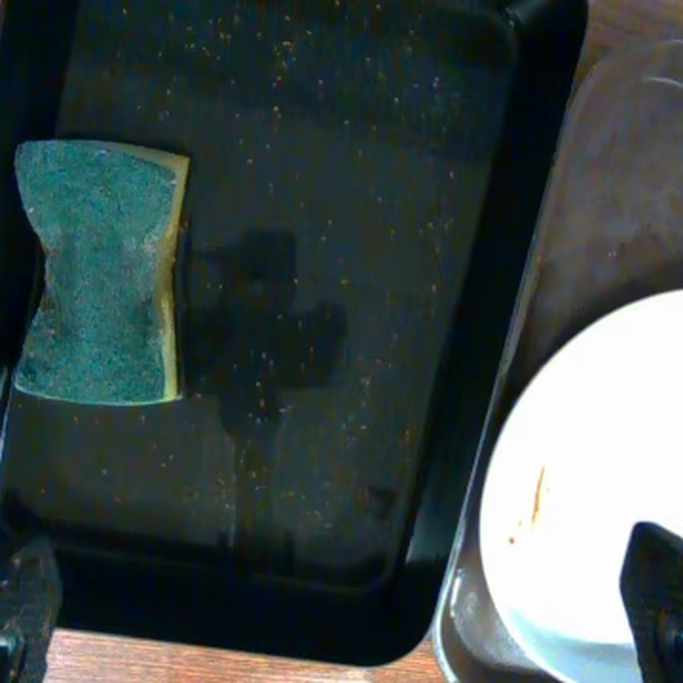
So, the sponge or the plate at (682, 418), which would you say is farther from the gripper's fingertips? the plate
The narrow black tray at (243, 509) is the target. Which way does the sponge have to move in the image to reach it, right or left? right
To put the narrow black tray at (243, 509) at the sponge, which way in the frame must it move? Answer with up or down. up
